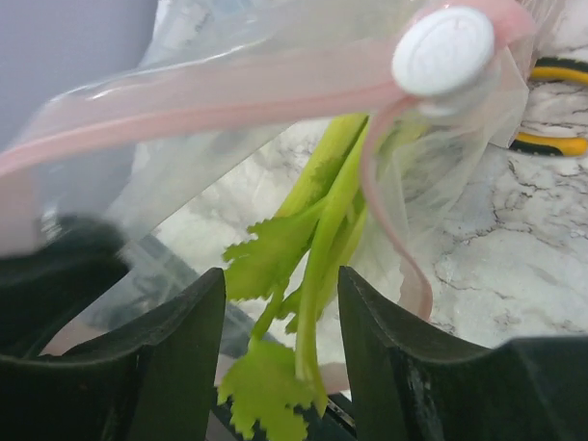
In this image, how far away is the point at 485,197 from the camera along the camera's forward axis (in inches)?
10.61

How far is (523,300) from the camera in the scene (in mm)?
255

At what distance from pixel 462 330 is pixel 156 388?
26.4 centimetres

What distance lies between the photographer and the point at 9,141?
53.1 cm

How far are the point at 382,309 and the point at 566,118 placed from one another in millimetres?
223

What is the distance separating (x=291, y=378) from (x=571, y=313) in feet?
0.632

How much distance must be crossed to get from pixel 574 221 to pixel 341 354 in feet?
0.719

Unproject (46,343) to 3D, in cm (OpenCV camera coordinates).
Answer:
(-6.4, 3.2, 9.7)

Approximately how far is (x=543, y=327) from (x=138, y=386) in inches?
10.60

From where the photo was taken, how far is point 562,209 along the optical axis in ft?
0.784

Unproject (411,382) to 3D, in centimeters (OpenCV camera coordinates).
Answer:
(1.7, 2.4, 5.4)

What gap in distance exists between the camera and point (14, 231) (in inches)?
3.09

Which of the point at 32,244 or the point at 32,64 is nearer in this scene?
the point at 32,244

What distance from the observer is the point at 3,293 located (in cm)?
7.8

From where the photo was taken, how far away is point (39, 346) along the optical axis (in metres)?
0.096

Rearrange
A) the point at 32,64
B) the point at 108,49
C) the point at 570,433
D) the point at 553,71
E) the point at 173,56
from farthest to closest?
the point at 108,49, the point at 32,64, the point at 173,56, the point at 553,71, the point at 570,433

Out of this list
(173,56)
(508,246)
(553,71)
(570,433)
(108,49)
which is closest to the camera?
(570,433)

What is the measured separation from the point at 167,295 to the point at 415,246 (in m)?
0.388

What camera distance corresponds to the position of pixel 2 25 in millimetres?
484

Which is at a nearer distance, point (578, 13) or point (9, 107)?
point (578, 13)

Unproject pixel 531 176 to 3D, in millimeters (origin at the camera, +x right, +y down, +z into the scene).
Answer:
(159, -29, 250)

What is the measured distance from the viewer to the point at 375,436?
0.081 m

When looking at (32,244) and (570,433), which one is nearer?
(570,433)
